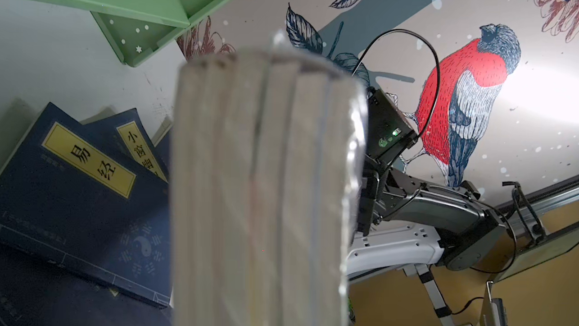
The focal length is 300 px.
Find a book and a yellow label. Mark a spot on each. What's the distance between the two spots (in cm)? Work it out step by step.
Book: at (74, 203), depth ≈ 28.0 cm
Yellow label: at (62, 143), depth ≈ 29.1 cm
Difference in the image plane ≈ 5.6 cm
Depth difference = 29.1 - 28.0 = 1.1 cm
Total distance = √(difference in the image plane² + depth difference²) = √(5.6² + 1.1²) = 5.7 cm
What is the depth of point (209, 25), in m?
0.752
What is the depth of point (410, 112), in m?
0.727
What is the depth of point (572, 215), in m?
0.771
